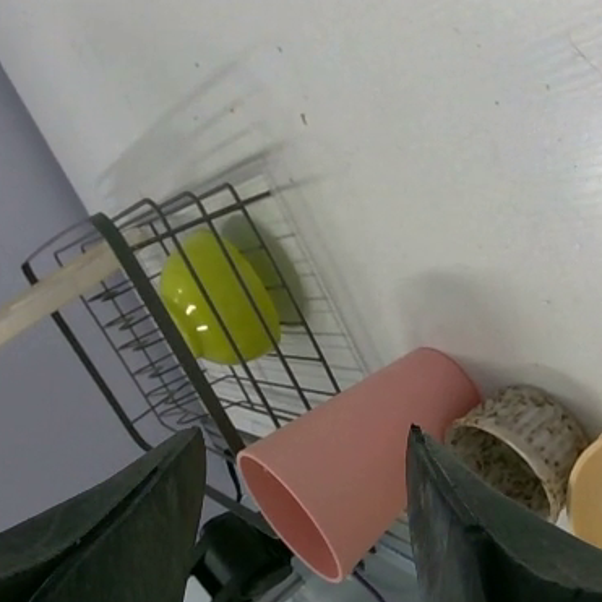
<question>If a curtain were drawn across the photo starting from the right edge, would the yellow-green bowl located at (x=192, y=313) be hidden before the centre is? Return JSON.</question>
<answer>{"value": "no"}</answer>
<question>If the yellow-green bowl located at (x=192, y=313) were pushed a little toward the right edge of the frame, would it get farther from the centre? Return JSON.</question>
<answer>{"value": "no"}</answer>
